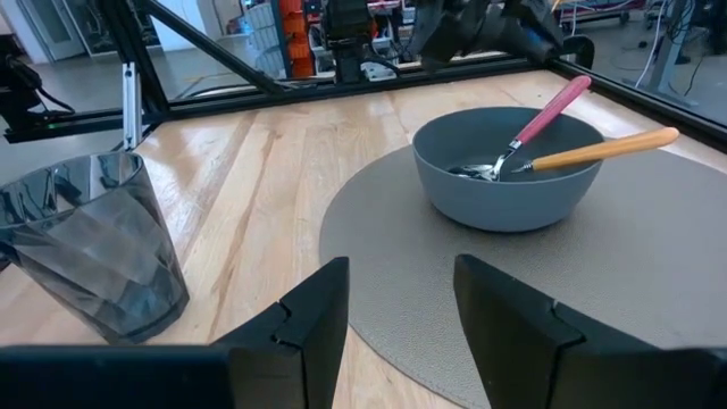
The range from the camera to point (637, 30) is 393 centimeters.
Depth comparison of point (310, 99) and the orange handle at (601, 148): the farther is point (310, 99).
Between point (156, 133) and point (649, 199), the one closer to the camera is point (649, 199).
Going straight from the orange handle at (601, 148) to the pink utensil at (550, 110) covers 8 centimeters.
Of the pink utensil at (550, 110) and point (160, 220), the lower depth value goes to point (160, 220).
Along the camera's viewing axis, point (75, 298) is 23 centimeters out.
